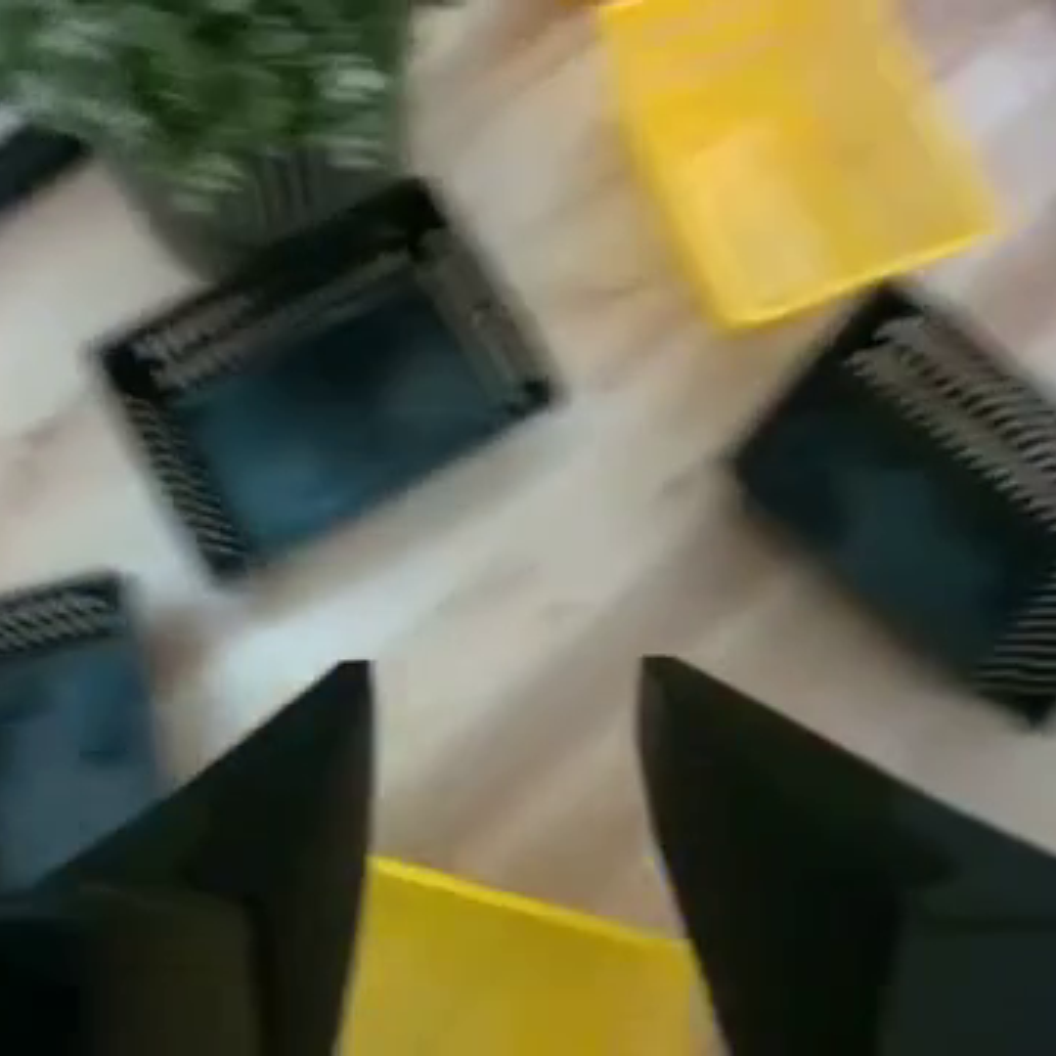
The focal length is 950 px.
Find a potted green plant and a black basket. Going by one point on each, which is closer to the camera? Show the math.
Potted green plant: pixel (227, 98), depth ≈ 28.0 cm
Black basket: pixel (966, 503), depth ≈ 41.1 cm
Comparison: 28.0 < 41.1
Answer: potted green plant
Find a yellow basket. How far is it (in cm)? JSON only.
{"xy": [802, 156], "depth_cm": 44.5}
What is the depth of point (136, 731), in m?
0.39
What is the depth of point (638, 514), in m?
0.41
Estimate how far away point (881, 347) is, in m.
0.40
